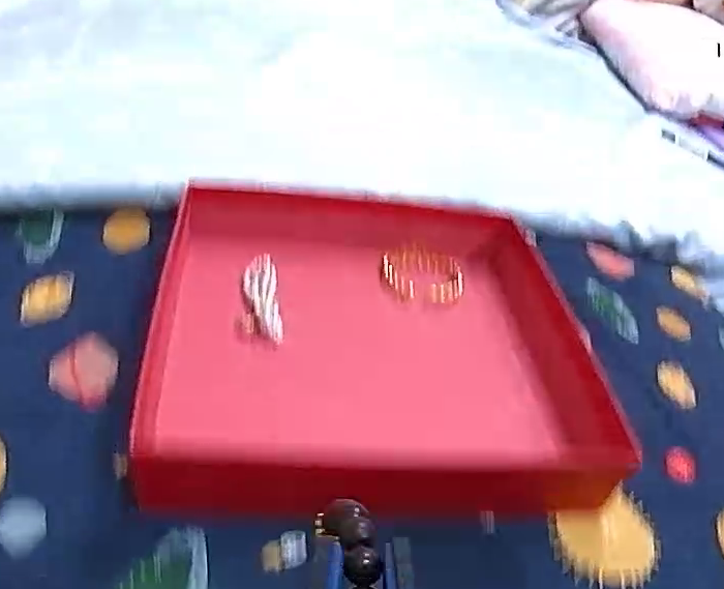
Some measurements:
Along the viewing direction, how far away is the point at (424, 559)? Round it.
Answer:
approximately 28 centimetres
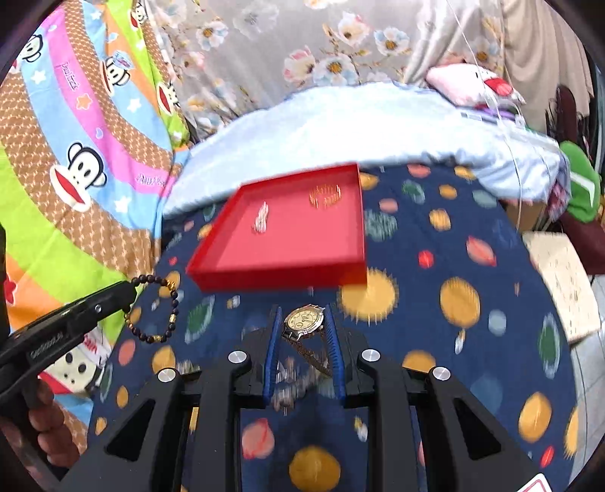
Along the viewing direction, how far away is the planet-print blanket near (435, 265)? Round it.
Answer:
approximately 25 centimetres
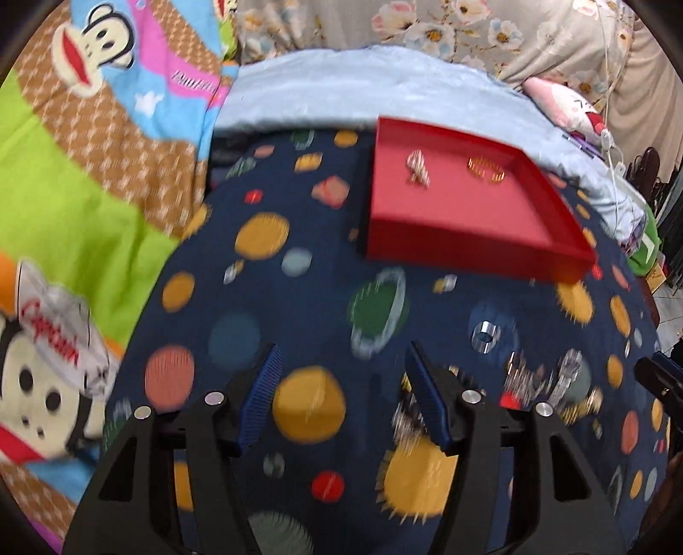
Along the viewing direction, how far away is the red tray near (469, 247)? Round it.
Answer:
approximately 19 centimetres
